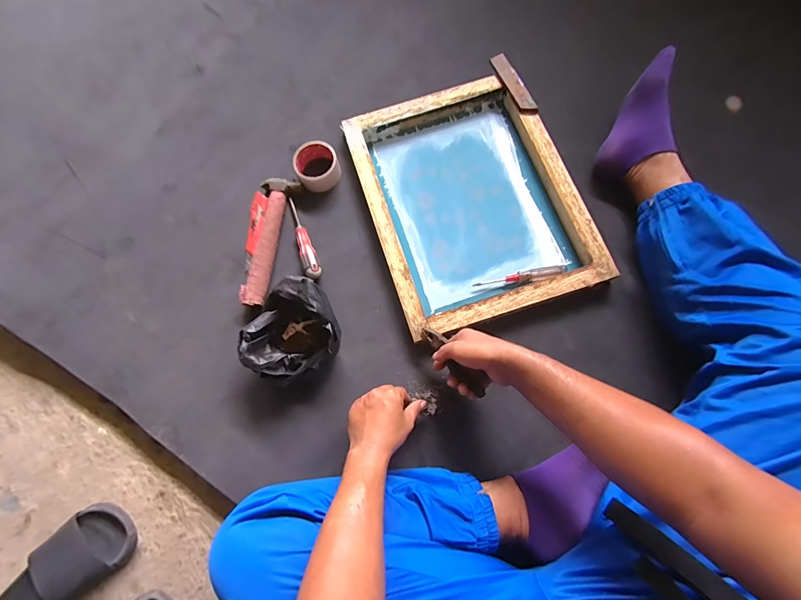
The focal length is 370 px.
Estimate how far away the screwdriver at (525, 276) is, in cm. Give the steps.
Opposite edges: (472, 286), (566, 267)
Actual size across the line of sight ≈ 17.6 cm
Size in the image = √((566 − 472)² + (286 − 267)²) = 96 px
Distance = focal length × actual size / size in the image = 370 × 17.6 / 96 = 67.8 cm
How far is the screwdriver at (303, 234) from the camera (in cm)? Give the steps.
Opposite edges: (289, 197), (316, 279)
Actual size across the line of sight ≈ 16.8 cm
Size in the image = √((316 − 289)² + (279 − 197)²) = 86 px
Distance = focal length × actual size / size in the image = 370 × 16.8 / 86 = 72.3 cm
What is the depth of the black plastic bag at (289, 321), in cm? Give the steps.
Opposite edges: (238, 333), (341, 333)
Actual size across the line of sight ≈ 17.5 cm
Size in the image = 341 − 238 = 103 px
Distance = focal length × actual size / size in the image = 370 × 17.5 / 103 = 62.9 cm
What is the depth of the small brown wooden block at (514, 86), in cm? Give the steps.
Opposite edges: (496, 55), (532, 112)
Actual size across the line of sight ≈ 14.0 cm
Size in the image = √((532 − 496)² + (112 − 55)²) = 67 px
Distance = focal length × actual size / size in the image = 370 × 14.0 / 67 = 77.3 cm
